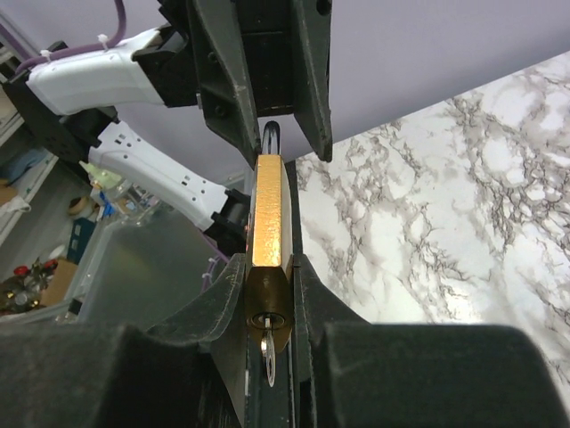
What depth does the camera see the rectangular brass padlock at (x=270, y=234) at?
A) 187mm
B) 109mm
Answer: B
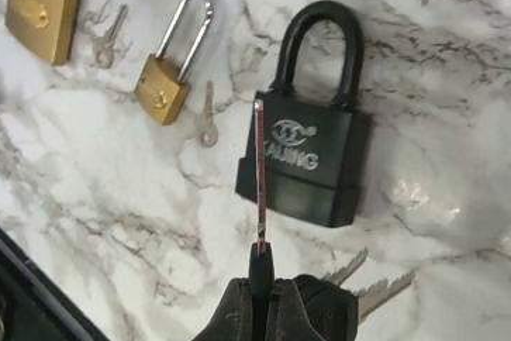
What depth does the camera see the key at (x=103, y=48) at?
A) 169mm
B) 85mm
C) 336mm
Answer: C
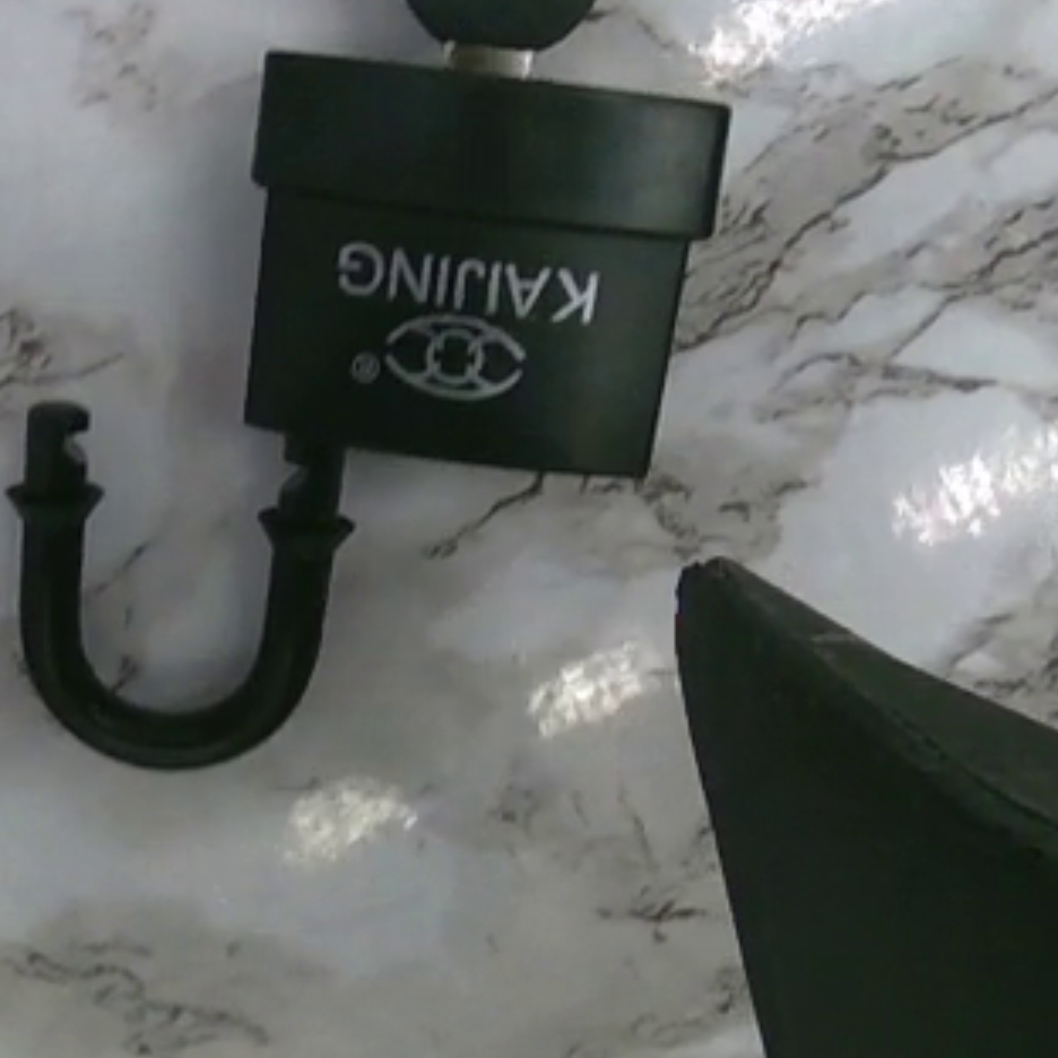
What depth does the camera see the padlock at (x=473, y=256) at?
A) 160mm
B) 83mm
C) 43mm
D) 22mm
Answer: A
